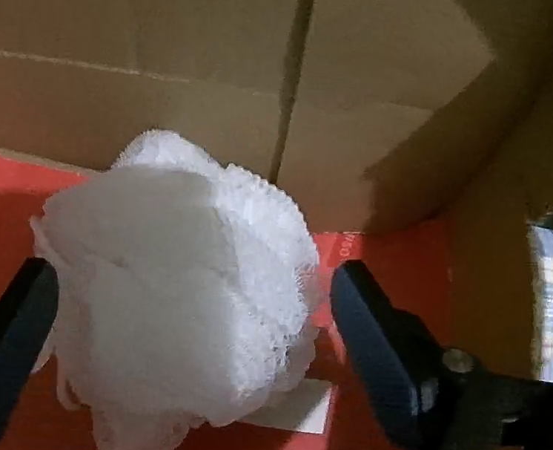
estimated depth of point column 330, row 257 (m) = 0.187
the box at column 62, row 30 camera range (m) = 0.114
range to point column 506, row 203 (m) = 0.126
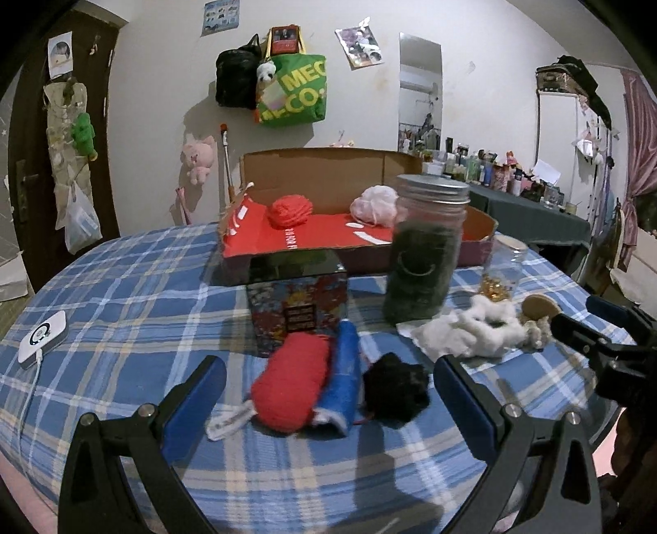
estimated depth of the soft red yarn roll at column 294, row 386 (m) = 0.130
the blue cloth roll at column 344, row 378 camera range (m) = 0.133
range to the blue checked worktop at column 123, row 296 (m) = 0.239
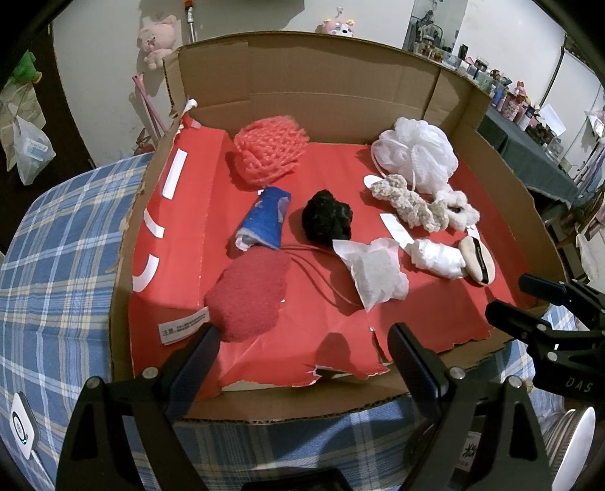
estimated depth of the white rolled cloth at column 439, row 259 (m) = 0.169
the black fluffy ball at column 327, row 215 camera range (m) = 0.161
range to the white sachet at column 374, row 274 (m) = 0.153
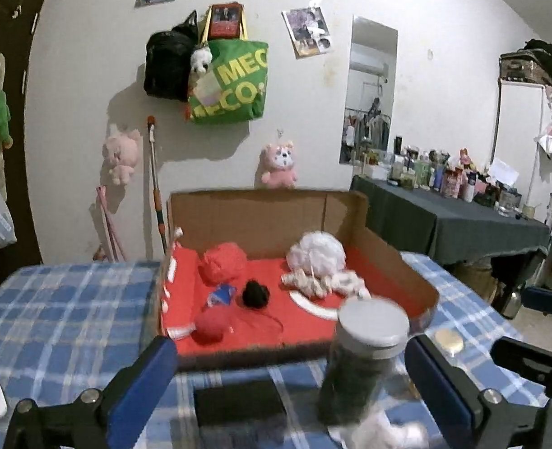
estimated depth of the table at column 64, row 306 (m) = 0.337
the phone at column 238, row 401 camera range (m) = 0.177
range to the loofah at column 317, row 250 (m) = 0.468
